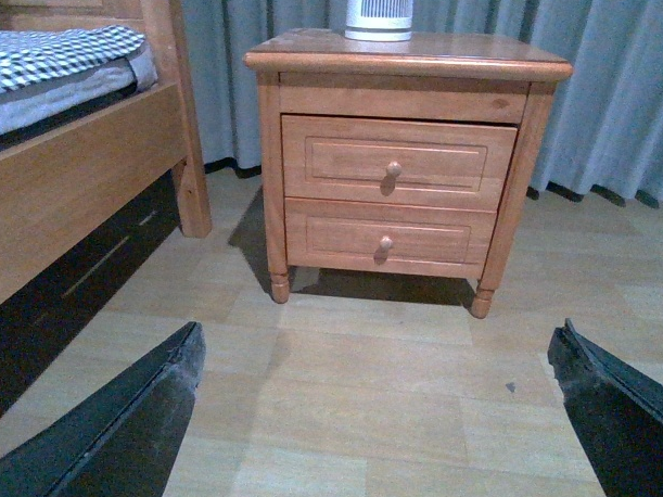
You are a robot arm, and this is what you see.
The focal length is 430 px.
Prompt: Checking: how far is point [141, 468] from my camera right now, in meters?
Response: 0.077

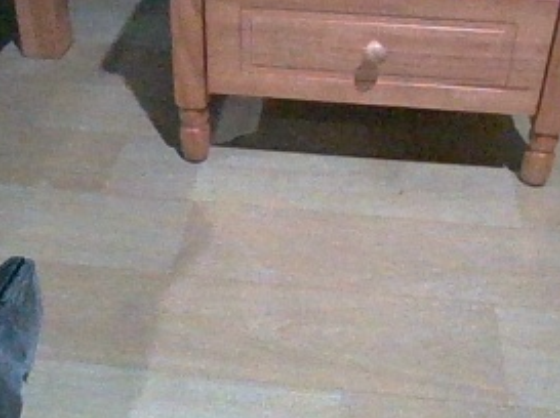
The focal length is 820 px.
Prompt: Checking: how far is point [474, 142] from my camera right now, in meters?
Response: 1.022

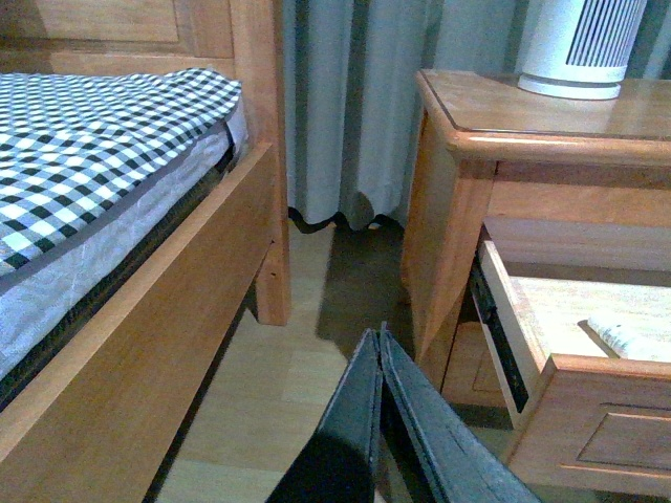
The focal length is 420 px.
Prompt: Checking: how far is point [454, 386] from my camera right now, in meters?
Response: 0.550

